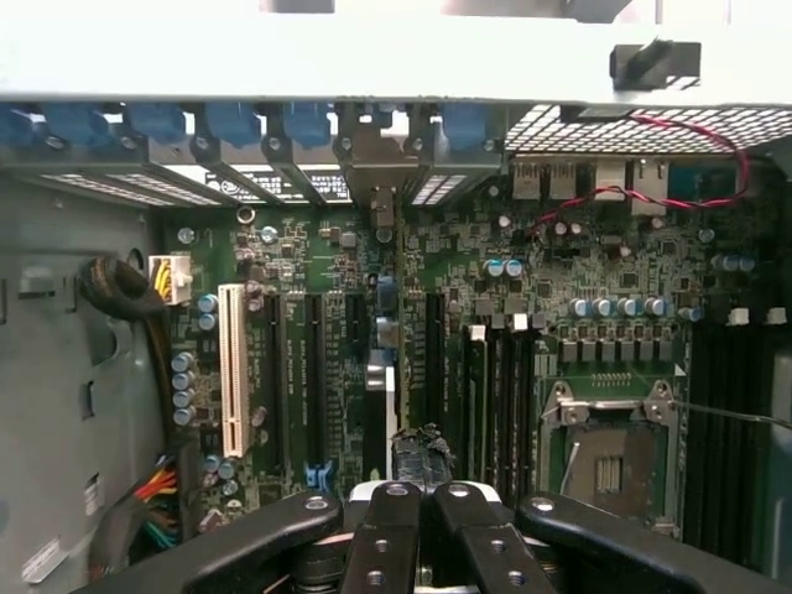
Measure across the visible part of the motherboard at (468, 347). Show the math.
Actual span ≈ 27.2 cm
Endpoints: (172, 344), (689, 350)
Apparent span = √((689 − 172)² + (350 − 344)²) = 517 px
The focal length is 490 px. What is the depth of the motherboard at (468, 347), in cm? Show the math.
Distance from the camera = focal length × actual span / apparent span = 490 × 27.2 / 517 = 25.8 cm
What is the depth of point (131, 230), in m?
0.23
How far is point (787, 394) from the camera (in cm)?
25.8
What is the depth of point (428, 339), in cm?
25.0
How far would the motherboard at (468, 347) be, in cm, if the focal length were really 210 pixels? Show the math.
Distance from the camera = focal length × actual span / apparent span = 210 × 27.2 / 517 = 11.0 cm
